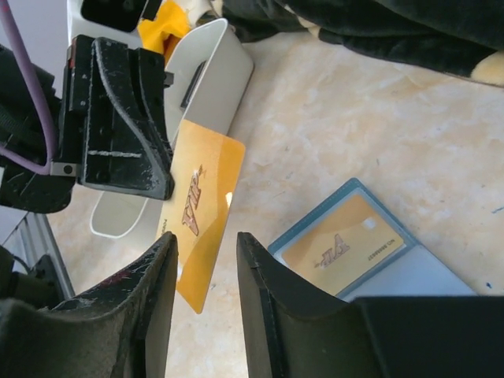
Query: How far left or right should I steer the arm to line up with the tan credit card seen at (350, 242)?
Result: Right by 11.4 centimeters
Query: would 20 centimeters of forward travel leave the gripper short of the tan credit card seen at (350, 242)
Yes or no?
Result: No
